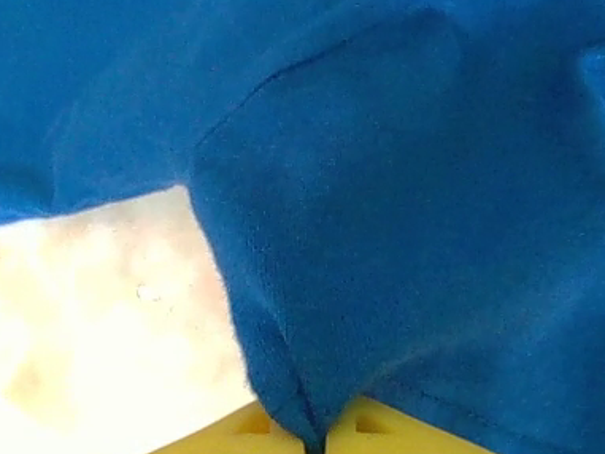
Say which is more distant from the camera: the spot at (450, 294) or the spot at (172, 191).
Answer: The spot at (172, 191).
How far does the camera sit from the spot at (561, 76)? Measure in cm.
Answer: Around 14.3 centimeters.
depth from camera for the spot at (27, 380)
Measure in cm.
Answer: Around 26.2 centimeters.
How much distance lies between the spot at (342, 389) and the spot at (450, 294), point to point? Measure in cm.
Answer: Around 6.2 centimeters.
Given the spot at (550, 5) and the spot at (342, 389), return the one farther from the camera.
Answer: The spot at (550, 5).
